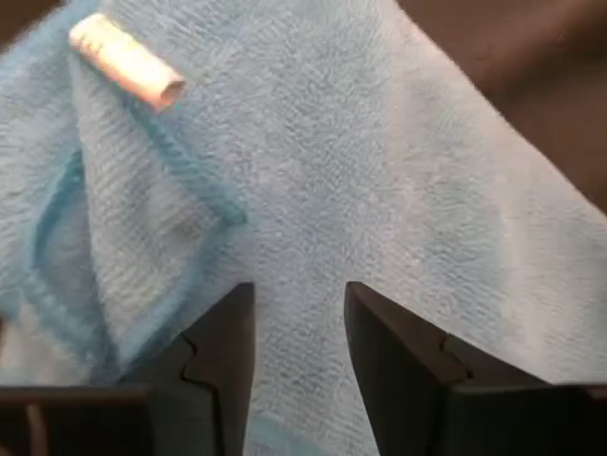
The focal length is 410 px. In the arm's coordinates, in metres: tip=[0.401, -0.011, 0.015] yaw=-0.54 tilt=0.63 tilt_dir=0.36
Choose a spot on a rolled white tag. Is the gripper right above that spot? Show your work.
Rolled white tag: at (127, 62)
Spot straight below the gripper: (289, 302)
Offset right in the picture ≈ -0.047 m
Offset up in the picture ≈ 0.056 m
Picture right, in the arm's axes = (cos(yaw), sin(yaw)) = (cos(-0.54), sin(-0.54)) = (0.858, -0.514)
Picture up, in the arm's axes = (-sin(yaw), cos(yaw)) = (0.514, 0.858)
Move = offset right × picture right + offset up × picture up = -0.047 × (0.858, -0.514) + 0.056 × (0.514, 0.858) = (-0.012, 0.072) m
New position = tip + move = (0.401, -0.011) + (-0.012, 0.072) = (0.389, 0.061) m
Distance to move = √((-0.012)² + 0.072²) = 0.073 m
Lined up (within 0.02 m)? 0.073 ≥ 0.02, so no
